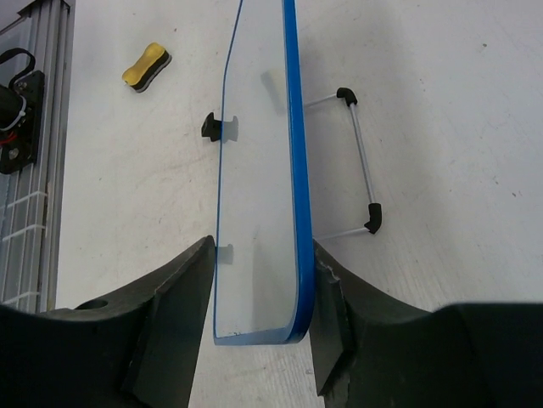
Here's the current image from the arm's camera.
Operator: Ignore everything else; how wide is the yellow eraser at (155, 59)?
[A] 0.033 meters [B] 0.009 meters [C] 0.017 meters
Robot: [A] 0.033 meters
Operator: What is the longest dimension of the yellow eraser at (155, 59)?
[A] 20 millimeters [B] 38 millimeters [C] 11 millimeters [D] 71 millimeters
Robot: [D] 71 millimeters
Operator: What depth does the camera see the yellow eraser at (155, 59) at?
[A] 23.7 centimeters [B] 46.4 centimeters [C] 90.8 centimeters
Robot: [B] 46.4 centimeters
